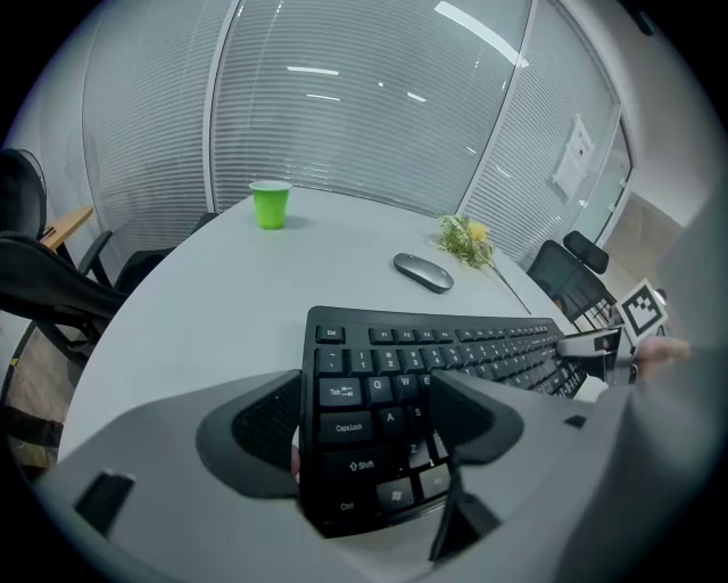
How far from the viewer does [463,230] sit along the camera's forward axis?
0.37 m

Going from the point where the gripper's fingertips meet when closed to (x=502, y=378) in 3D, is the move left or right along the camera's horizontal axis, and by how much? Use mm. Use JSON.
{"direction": "right", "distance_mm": 105}

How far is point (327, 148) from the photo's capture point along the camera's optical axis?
1.612 ft

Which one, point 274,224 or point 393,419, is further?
point 274,224

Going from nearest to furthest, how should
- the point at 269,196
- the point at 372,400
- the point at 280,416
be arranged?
the point at 280,416 → the point at 372,400 → the point at 269,196

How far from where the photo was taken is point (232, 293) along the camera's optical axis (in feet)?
0.53

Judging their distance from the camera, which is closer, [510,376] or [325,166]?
[510,376]

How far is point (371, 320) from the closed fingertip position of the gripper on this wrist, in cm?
3.5

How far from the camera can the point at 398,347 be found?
0.11 m

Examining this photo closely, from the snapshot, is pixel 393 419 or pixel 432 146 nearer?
pixel 393 419

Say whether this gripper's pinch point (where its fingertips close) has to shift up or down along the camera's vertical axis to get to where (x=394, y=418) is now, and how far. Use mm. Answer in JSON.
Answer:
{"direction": "down", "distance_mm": 21}

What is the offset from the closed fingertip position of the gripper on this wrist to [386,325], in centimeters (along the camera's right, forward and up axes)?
(0.6, 1.3, 2.8)

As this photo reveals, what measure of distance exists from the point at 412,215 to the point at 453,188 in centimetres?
25.5

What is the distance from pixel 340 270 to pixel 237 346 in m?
0.16

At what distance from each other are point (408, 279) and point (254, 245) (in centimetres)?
24.9

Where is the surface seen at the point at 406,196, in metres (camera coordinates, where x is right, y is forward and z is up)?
(0.163, 0.638, 0.386)

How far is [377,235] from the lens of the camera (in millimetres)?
364

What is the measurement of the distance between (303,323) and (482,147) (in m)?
0.89

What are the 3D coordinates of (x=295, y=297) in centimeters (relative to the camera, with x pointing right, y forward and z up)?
(-7.9, 18.2, -0.7)

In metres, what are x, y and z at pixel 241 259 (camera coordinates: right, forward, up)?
(-0.172, 0.205, 0.044)

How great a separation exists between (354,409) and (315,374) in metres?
0.03

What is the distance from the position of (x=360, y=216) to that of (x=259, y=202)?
0.833 ft

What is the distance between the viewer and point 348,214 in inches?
16.72

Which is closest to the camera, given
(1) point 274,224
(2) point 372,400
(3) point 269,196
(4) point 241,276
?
(2) point 372,400

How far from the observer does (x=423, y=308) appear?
0.735 feet

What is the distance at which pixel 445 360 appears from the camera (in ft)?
0.37

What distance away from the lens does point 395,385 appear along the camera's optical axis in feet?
0.33
